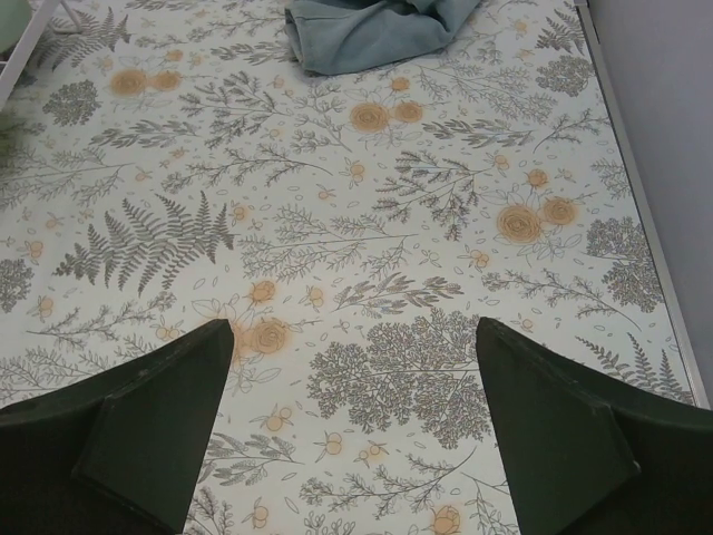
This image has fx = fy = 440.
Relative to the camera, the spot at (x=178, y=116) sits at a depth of 44.4cm.
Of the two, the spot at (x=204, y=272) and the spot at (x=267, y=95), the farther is the spot at (x=267, y=95).
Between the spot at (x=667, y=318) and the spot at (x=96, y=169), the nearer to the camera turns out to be the spot at (x=667, y=318).
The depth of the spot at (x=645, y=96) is 43.7cm.
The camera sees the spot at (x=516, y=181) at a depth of 41.0cm.
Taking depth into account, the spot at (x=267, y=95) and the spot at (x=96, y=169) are 18.4cm apart.
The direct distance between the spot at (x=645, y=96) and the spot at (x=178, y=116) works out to 47.4cm.
